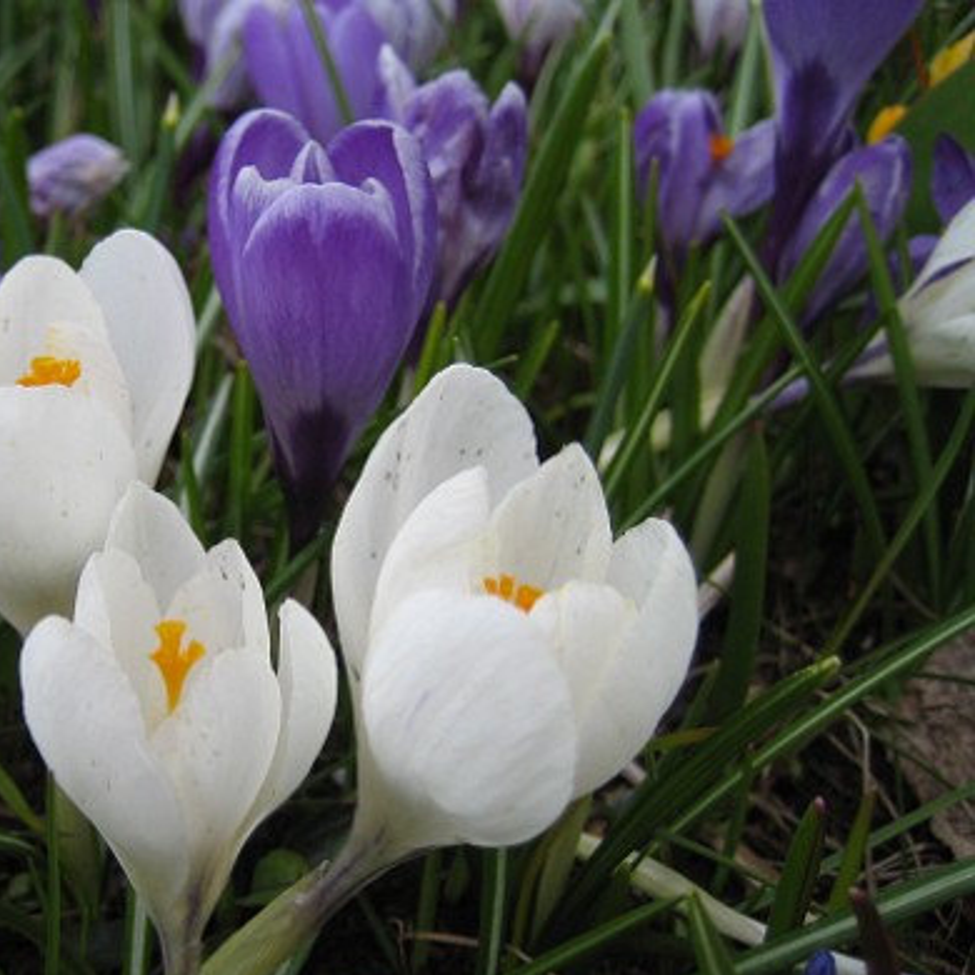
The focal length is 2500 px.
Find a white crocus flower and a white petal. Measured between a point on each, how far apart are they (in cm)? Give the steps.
White crocus flower: at (173, 706), depth ≈ 27.6 cm
White petal: at (106, 758), depth ≈ 26.1 cm
Offset in the image plane ≈ 0.8 cm
Depth offset = 27.6 − 26.1 = 1.5 cm
Straight-line distance = √(offset in the image plane² + depth offset²) = √(0.8² + 1.5²) = 1.7 cm
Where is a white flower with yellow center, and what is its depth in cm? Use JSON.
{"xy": [498, 621], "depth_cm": 25.5}
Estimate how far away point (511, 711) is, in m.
0.26
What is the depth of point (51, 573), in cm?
29.7
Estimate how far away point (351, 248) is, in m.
0.32
